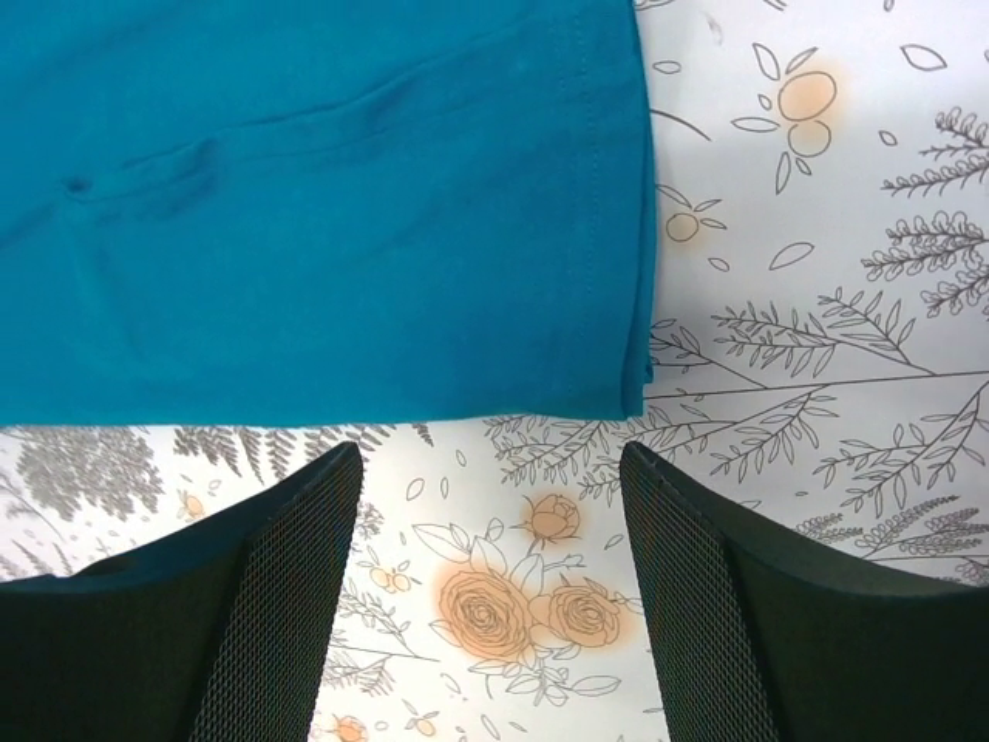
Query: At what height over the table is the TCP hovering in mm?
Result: The drop is 55 mm.
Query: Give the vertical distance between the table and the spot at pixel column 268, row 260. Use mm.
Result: It's 0 mm up.
